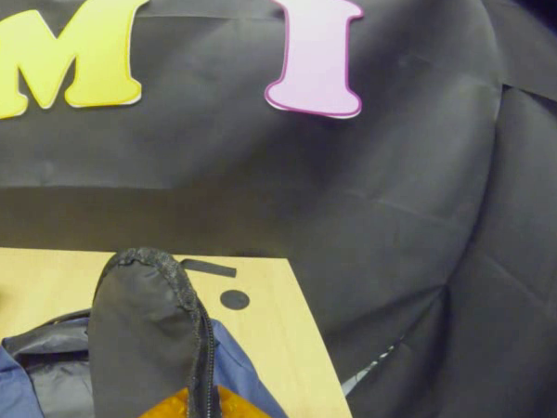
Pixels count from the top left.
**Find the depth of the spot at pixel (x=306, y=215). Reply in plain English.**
Measured from the camera, the spot at pixel (x=306, y=215) is 63.4 cm away.

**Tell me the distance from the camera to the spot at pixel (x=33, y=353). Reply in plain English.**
In this image, the depth of the spot at pixel (x=33, y=353) is roughly 26.6 cm.

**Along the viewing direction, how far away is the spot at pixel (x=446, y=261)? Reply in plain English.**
The spot at pixel (x=446, y=261) has a depth from the camera of 69.5 cm.

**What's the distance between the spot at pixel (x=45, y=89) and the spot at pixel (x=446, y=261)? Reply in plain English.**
The spot at pixel (x=45, y=89) and the spot at pixel (x=446, y=261) are 98.6 cm apart.

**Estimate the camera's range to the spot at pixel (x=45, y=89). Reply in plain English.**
Looking through the camera, the spot at pixel (x=45, y=89) is about 43.4 cm away.

